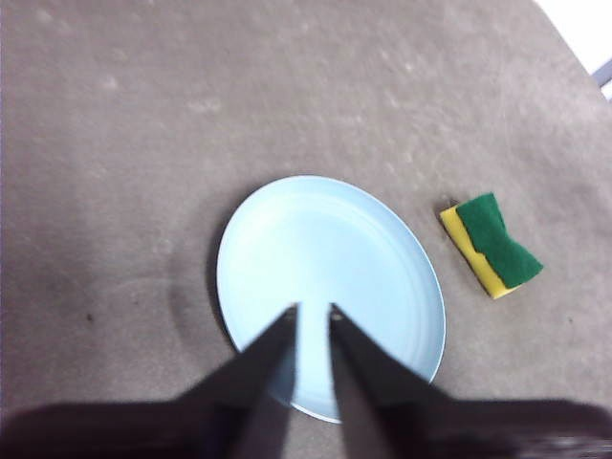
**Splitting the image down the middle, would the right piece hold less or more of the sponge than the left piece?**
more

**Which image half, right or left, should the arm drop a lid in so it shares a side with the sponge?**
right

